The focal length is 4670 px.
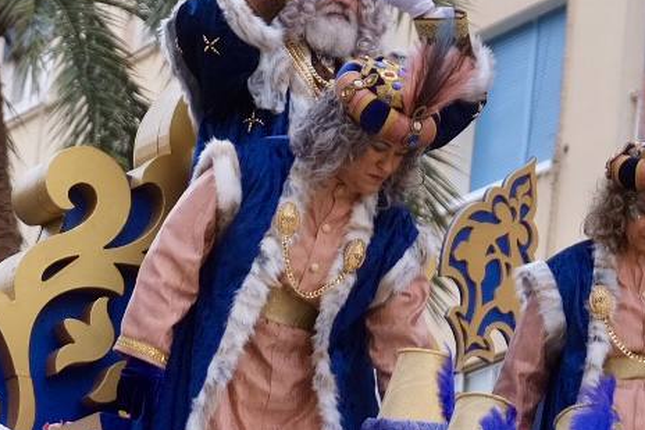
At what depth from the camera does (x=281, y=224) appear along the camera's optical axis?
13.9 meters

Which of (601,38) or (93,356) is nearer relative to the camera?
(93,356)

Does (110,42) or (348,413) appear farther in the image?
(110,42)

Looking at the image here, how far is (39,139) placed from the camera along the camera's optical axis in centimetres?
3884

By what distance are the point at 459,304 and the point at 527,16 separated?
48.8ft

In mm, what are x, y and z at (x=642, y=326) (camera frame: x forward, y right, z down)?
(13858, 951, 330)

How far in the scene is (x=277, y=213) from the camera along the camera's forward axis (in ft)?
45.9

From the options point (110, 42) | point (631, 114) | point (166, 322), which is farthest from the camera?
point (631, 114)

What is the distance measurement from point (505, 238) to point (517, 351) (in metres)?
5.67

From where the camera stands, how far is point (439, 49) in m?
13.8

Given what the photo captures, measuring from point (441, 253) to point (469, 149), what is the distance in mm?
14603

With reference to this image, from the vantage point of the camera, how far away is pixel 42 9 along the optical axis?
866 inches

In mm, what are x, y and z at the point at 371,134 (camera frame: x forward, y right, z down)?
(13750, 145, -237)

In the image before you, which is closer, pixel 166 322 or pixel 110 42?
pixel 166 322

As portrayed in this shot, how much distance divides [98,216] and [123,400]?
4.98 feet

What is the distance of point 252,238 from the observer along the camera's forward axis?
45.8 ft

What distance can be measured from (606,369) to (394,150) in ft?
2.96

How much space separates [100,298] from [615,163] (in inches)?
97.8

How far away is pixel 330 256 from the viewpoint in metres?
14.0

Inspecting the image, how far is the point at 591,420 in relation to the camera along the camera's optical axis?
11.5m

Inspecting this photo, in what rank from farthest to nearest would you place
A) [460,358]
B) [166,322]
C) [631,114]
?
[631,114] > [460,358] > [166,322]

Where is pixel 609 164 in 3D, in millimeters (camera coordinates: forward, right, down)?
(13893, 854, -149)

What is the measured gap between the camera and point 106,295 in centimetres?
1567
